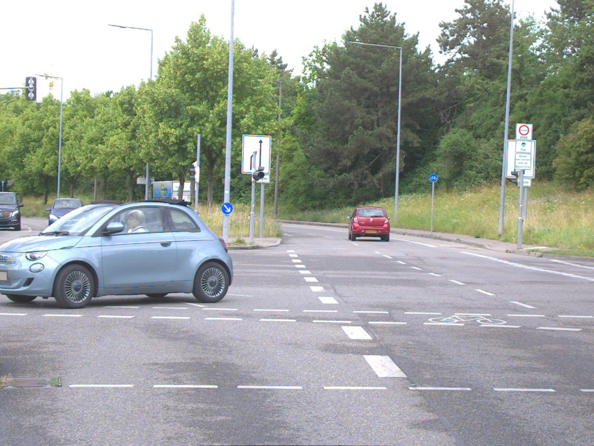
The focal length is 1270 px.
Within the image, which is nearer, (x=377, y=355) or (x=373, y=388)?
(x=373, y=388)

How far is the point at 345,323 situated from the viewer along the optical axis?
52.7ft

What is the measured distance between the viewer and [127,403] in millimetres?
9467

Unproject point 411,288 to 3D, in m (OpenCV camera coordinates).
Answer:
(2.14, 1.21, 23.88)

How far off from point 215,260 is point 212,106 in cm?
4275

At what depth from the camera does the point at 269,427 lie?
862 cm

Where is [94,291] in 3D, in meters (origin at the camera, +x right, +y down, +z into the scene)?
(-2.82, 0.94, 17.65)

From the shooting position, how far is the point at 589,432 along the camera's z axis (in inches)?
340

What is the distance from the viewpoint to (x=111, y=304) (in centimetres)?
1779

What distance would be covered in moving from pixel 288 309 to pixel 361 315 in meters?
1.33

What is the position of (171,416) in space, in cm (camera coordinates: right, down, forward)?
(-89, 137, 904)

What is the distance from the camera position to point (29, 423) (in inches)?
338

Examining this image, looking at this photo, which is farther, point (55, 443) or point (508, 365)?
point (508, 365)

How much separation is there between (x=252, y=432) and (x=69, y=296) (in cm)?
952

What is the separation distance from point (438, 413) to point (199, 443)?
204 centimetres

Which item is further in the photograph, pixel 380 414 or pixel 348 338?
pixel 348 338

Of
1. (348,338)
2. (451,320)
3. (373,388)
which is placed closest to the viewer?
(373,388)

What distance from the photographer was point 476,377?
11089 millimetres

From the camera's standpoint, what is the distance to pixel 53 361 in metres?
11.7

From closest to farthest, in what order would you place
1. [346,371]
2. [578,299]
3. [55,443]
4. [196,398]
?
[55,443] → [196,398] → [346,371] → [578,299]

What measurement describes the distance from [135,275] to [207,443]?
10.2 metres

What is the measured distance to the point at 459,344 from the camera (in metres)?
13.7

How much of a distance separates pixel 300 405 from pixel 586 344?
5.33m
